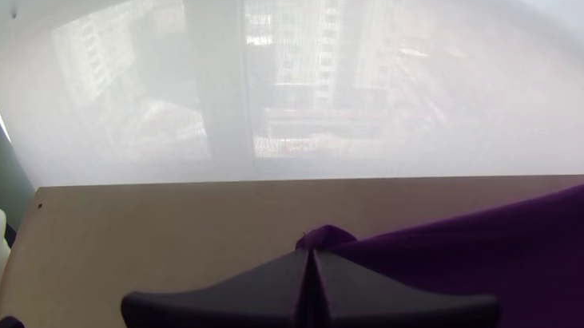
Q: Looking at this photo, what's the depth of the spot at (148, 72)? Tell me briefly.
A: Somewhere near 38.5 cm.
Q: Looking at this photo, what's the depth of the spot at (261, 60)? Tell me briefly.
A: Somewhere near 39.1 cm.
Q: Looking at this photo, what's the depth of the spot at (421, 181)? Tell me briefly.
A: Somewhere near 21.9 cm.
